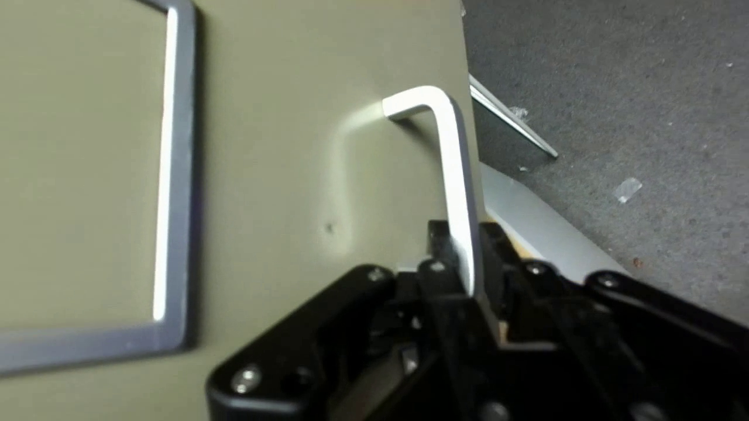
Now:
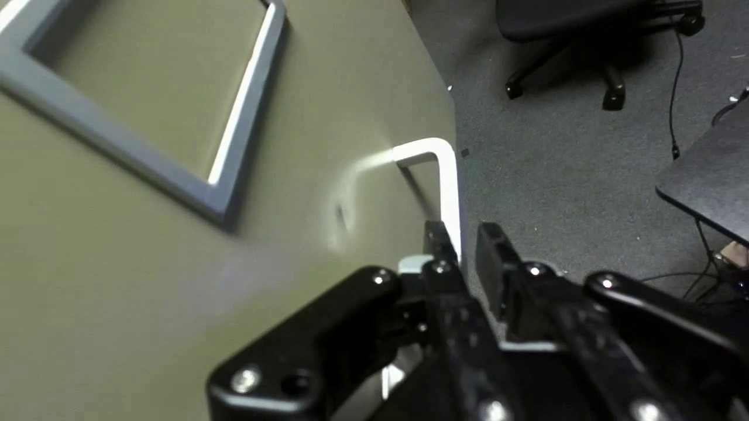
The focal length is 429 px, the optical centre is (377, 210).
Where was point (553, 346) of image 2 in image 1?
on the gripper
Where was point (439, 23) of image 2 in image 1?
out of view
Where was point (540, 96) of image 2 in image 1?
out of view
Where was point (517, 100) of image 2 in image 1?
out of view
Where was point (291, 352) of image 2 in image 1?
on the gripper
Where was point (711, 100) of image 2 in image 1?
out of view
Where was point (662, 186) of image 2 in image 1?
out of view
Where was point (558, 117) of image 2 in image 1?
out of view
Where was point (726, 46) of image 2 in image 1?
out of view
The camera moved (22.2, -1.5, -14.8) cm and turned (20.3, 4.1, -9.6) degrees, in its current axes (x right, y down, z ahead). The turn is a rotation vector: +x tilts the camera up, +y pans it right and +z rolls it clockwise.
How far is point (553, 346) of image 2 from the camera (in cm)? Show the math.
Match in image 1: it moves with the camera, so can't triangulate
Depth by eye ~ 9.5 cm
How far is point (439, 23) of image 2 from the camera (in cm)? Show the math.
Match in image 1: out of view, so can't triangulate
Depth by eye ~ 234.8 cm
